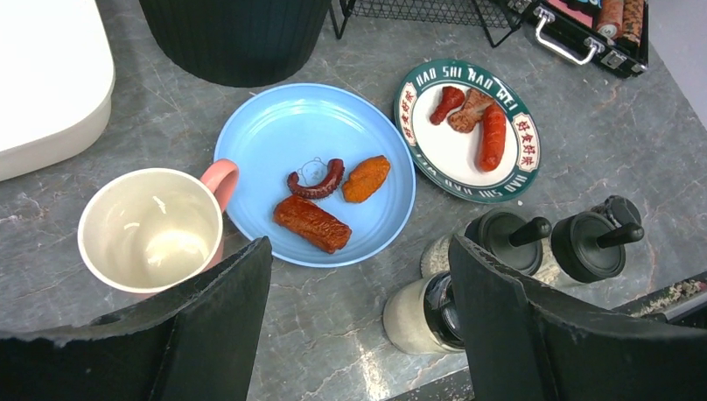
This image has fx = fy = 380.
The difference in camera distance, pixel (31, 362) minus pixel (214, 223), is -22.3 centimeters.
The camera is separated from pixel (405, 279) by 38.3 centimeters.
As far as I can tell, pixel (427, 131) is 45.4 centimeters from the camera.
